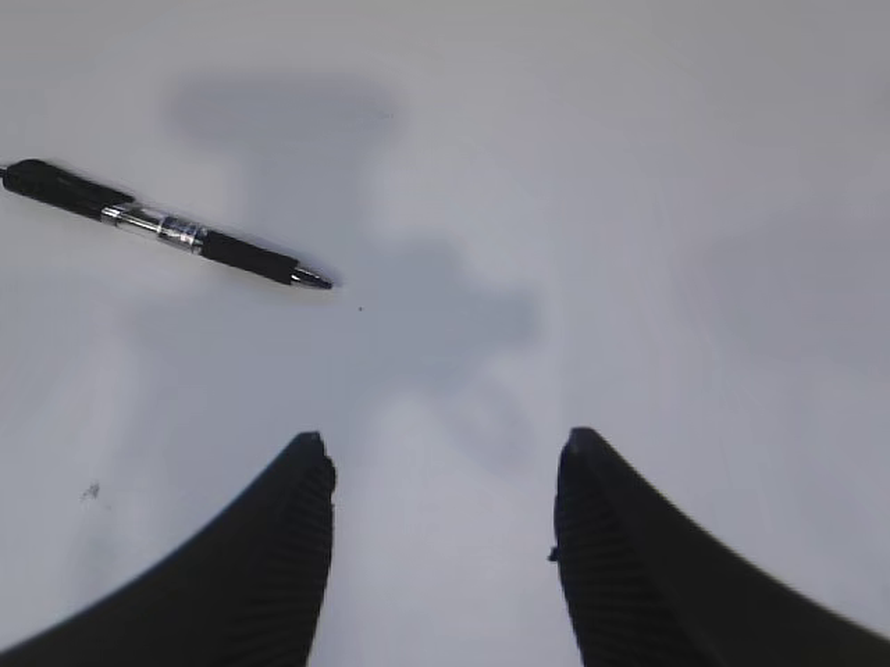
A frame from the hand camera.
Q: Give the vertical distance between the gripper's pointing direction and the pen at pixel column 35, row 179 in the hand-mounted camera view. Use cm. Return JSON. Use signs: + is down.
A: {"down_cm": -0.5}
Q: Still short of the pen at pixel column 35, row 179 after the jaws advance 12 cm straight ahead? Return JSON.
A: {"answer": true}
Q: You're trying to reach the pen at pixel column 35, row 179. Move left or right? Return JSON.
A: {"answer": "left"}
